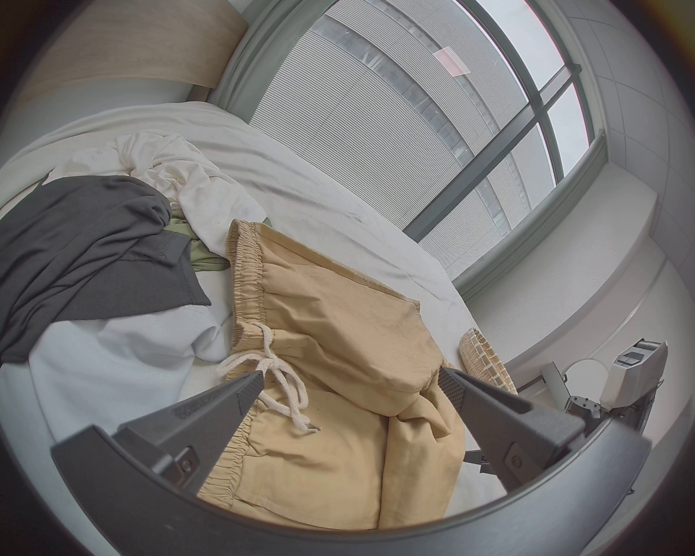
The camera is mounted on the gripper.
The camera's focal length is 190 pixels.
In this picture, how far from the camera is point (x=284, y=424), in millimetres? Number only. 134
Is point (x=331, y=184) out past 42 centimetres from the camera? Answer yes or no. yes
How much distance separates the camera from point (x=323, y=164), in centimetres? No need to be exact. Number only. 104
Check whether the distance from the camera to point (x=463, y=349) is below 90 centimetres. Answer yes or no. yes
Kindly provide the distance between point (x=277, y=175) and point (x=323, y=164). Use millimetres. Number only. 690
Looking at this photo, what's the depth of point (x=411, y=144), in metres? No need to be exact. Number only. 1.02
